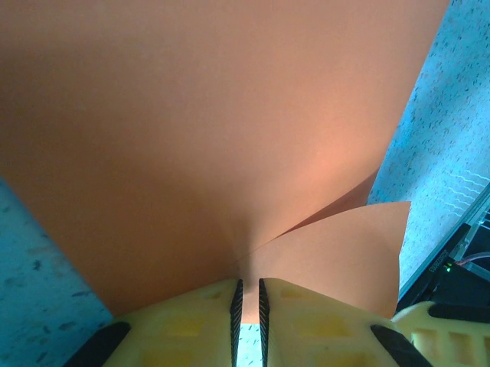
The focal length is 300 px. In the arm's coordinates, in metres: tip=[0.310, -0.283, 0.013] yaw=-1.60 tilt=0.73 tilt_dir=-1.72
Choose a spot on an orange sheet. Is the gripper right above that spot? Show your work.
Orange sheet: at (176, 131)
Going straight down, the gripper lands at: (243, 287)
Gap right in the image ≈ -0.017 m
Gap up in the image ≈ 0.057 m
Image right, in the arm's axes = (cos(yaw), sin(yaw)) = (cos(-1.60), sin(-1.60)) = (-0.029, -1.000)
Image up, in the arm's axes = (-sin(yaw), cos(yaw)) = (1.000, -0.029)
Move = gap right × image right + gap up × image up = -0.017 × (-0.029, -1.000) + 0.057 × (1.000, -0.029) = (0.057, 0.015) m
Goal = tip + move = (0.310, -0.283) + (0.057, 0.015) = (0.367, -0.268) m
Length of the move = √(0.057² + 0.015²) = 0.059 m
Lined up (within 0.02 m)? 0.059 ≥ 0.02, so no
